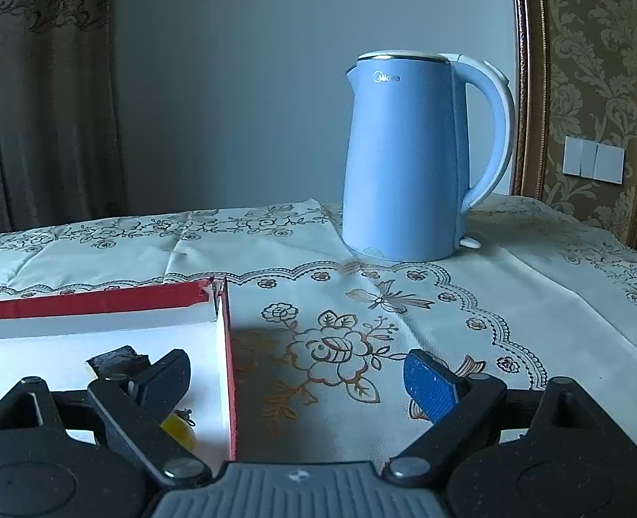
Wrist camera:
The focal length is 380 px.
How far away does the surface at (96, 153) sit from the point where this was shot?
Estimated at 111.6 cm.
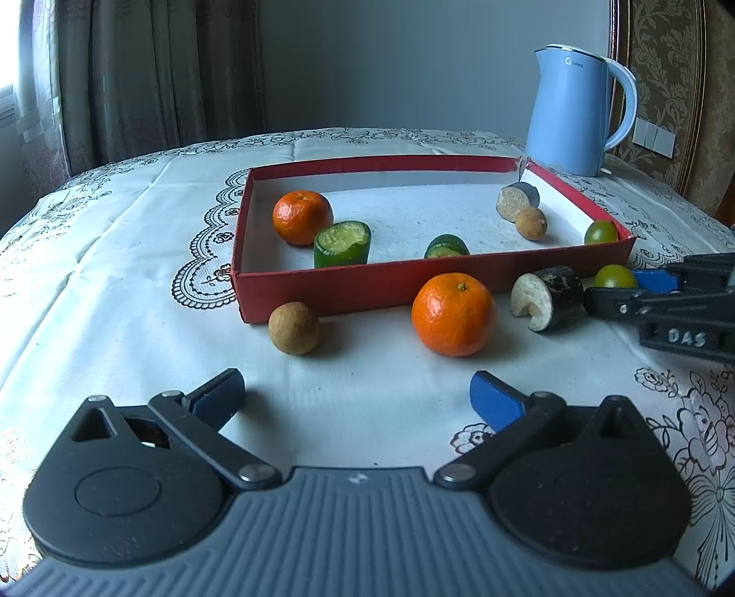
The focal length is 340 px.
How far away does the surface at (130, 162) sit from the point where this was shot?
Estimated at 49.3 cm.
